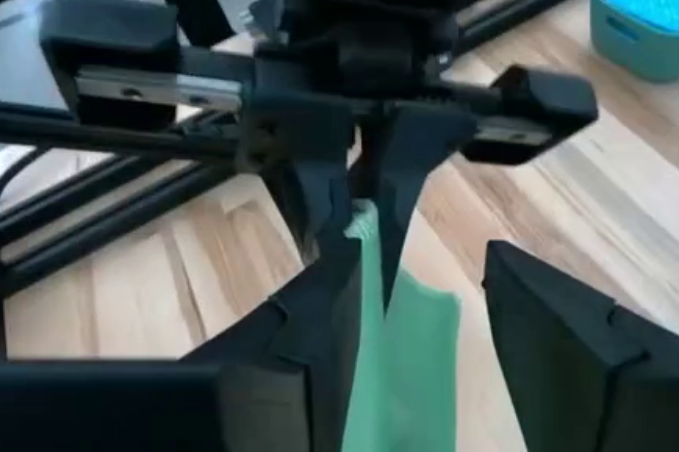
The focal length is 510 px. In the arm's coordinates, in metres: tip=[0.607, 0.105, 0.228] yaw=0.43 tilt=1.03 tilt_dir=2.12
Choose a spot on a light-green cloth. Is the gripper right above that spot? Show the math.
Light-green cloth: at (402, 399)
Spot straight below the gripper: (477, 448)
Offset right in the picture: about -0.018 m
Offset up in the picture: about -0.010 m, after correcting for the viewing angle (in raw pixels, the point is above the landing spot)
Picture right, in the arm's axes = (cos(yaw), sin(yaw)) = (cos(0.43), sin(0.43)) = (0.909, 0.417)
Picture up, in the arm's axes = (-sin(yaw), cos(yaw)) = (-0.417, 0.909)
Move = offset right * picture right + offset up * picture up = -0.018 * (0.909, 0.417) + (-0.010) * (-0.417, 0.909) = (-0.012, -0.017) m
Goal = tip + move = (0.607, 0.105) + (-0.012, -0.017) = (0.595, 0.088) m
Length of the move = sqrt((-0.012)^2 + (-0.017)^2) = 0.021 m
Lined up (within 0.02 m)? 0.021 >= 0.02, so no
